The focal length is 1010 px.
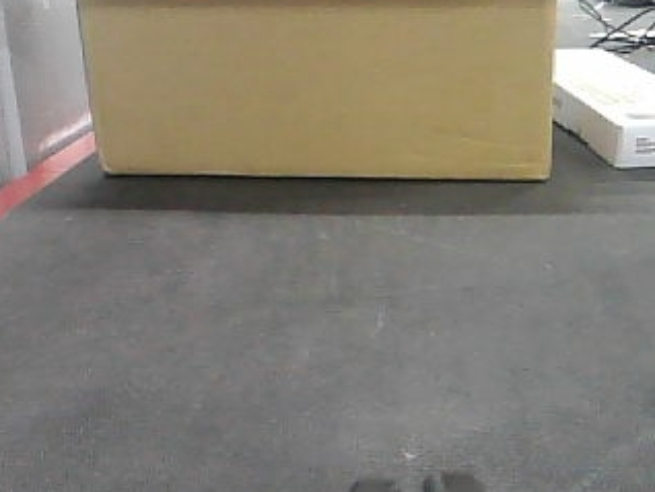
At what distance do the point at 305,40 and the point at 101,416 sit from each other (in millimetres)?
508

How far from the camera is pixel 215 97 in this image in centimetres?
84.5

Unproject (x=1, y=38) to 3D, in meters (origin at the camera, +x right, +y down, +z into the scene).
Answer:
(-0.302, -0.193, 1.000)

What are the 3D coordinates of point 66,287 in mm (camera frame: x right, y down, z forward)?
(-166, 27, 674)

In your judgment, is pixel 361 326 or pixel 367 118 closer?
pixel 361 326

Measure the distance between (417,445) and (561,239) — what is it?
36.1 centimetres

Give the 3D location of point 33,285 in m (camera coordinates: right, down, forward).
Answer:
(-0.191, 0.026, 0.692)

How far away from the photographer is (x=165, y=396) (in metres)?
0.59

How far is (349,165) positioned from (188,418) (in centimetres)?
49.8

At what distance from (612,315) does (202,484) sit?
0.30 meters

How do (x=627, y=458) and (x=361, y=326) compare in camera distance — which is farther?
(x=361, y=326)

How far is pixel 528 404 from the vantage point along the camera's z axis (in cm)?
53.9

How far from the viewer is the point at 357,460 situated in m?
0.49

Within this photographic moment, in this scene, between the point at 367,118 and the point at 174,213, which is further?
the point at 367,118

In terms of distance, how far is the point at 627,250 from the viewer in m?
0.79

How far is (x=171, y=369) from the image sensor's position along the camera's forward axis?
24.69 inches

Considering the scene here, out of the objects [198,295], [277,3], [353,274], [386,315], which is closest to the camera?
[198,295]

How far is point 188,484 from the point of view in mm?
488

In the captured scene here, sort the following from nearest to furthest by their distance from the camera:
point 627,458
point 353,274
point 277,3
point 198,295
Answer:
point 627,458
point 198,295
point 353,274
point 277,3

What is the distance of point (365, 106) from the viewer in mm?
994

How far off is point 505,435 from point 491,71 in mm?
532

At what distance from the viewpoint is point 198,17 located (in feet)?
2.78

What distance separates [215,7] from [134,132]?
0.12m
